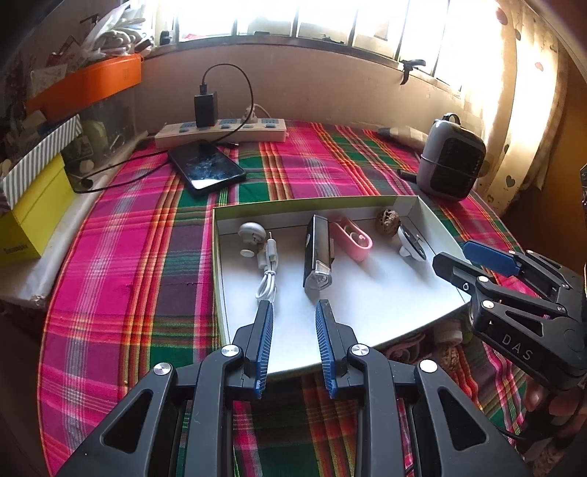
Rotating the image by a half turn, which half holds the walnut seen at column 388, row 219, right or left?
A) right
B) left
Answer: B
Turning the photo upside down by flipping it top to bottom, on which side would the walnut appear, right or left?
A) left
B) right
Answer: B
